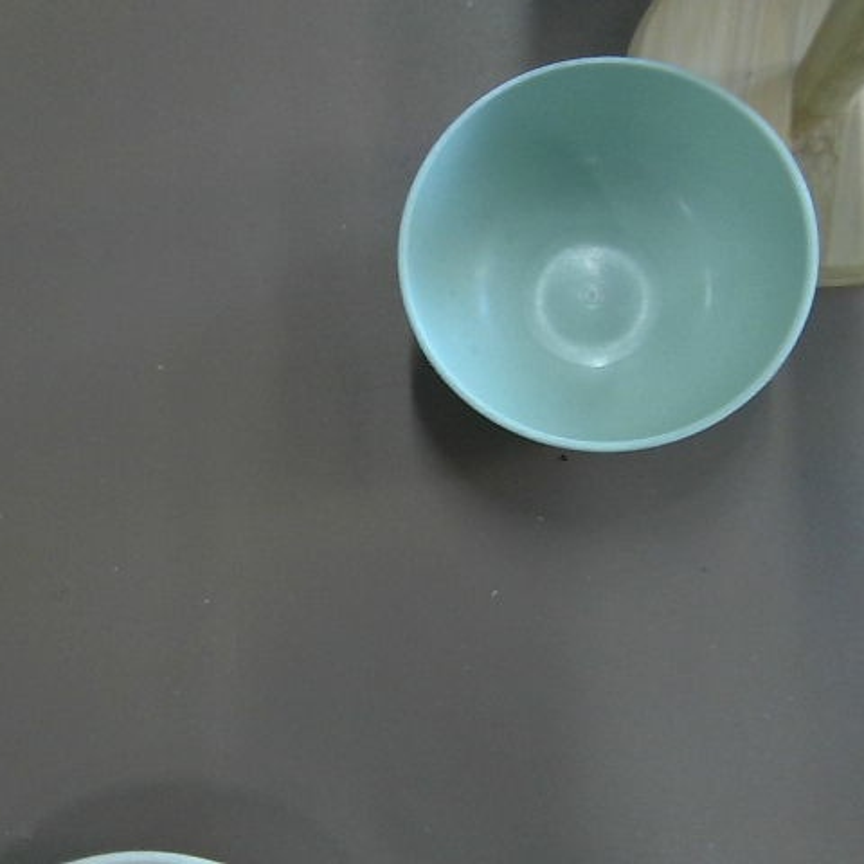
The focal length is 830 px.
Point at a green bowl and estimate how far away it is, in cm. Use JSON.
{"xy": [609, 247], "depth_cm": 31.9}
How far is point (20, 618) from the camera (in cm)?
34.1
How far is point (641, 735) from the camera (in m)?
0.30
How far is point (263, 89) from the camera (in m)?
0.36
